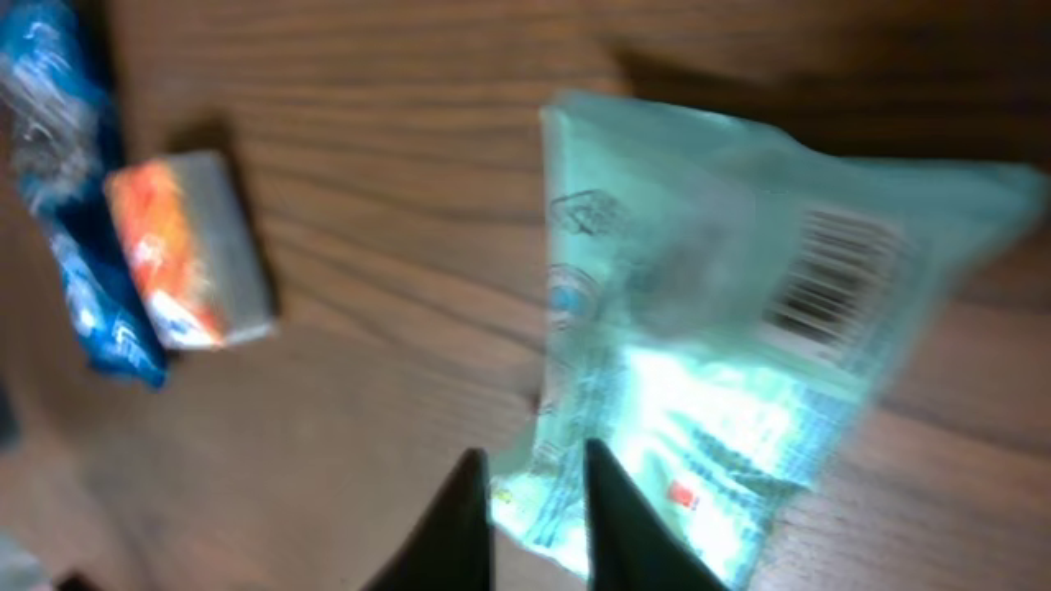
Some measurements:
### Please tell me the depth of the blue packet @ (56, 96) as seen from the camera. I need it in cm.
21.9 centimeters

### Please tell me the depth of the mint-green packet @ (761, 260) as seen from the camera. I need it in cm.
9.8 centimeters

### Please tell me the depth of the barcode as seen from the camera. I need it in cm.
9.3 centimeters

